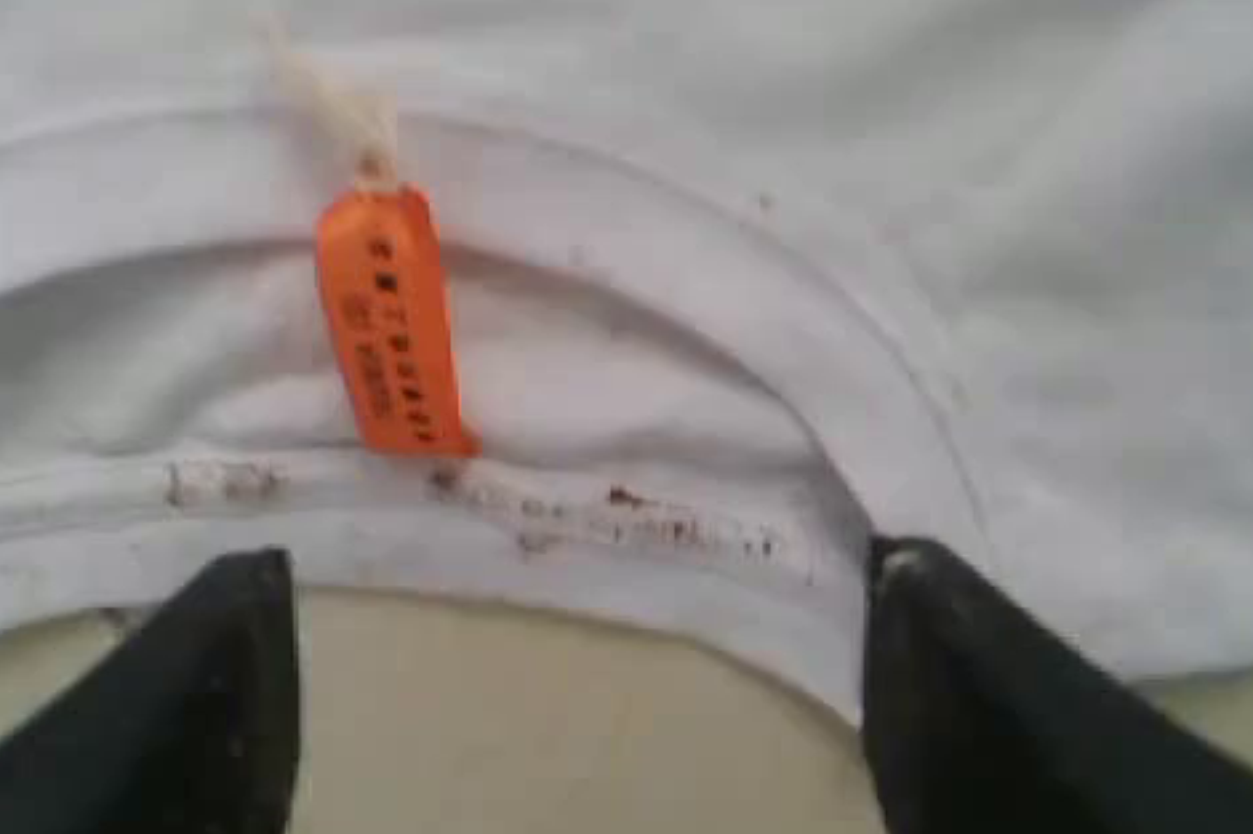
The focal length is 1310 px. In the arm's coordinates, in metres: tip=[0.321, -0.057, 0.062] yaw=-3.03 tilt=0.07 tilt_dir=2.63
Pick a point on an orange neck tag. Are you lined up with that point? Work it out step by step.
Orange neck tag: pixel (398, 323)
Going straight down, the gripper lands at: (544, 298)
Gap right in the picture ≈ -0.020 m
Gap up in the picture ≈ 0.003 m
Picture right, in the arm's axes = (cos(yaw), sin(yaw)) = (cos(-3.03), sin(-3.03)) = (-0.994, -0.111)
Picture up, in the arm's axes = (-sin(yaw), cos(yaw)) = (0.111, -0.994)
Move = gap right * picture right + gap up * picture up = -0.020 * (-0.994, -0.111) + 0.003 * (0.111, -0.994) = (0.020, -0.001) m
Goal = tip + move = (0.321, -0.057) + (0.020, -0.001) = (0.341, -0.058) m
Distance to move = sqrt(0.020^2 + (-0.001)^2) = 0.02002 m
Lined up (within 0.02 m)? 0.02002 >= 0.02, so no
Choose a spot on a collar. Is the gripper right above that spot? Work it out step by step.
Collar: pixel (515, 510)
Going straight down, the gripper lands at: (544, 298)
Gap right in the picture ≈ -0.005 m
Gap up in the picture ≈ -0.035 m
Picture right, in the arm's axes = (cos(yaw), sin(yaw)) = (cos(-3.03), sin(-3.03)) = (-0.994, -0.111)
Picture up, in the arm's axes = (-sin(yaw), cos(yaw)) = (0.111, -0.994)
Move = gap right * picture right + gap up * picture up = -0.005 * (-0.994, -0.111) + (-0.035) * (0.111, -0.994) = (0.001, 0.035) m
Goal = tip + move = (0.321, -0.057) + (0.001, 0.035) = (0.322, -0.022) m
Distance to move = sqrt(0.001^2 + 0.035^2) = 0.035 m
Lined up (within 0.02 m)? 0.035 >= 0.02, so no
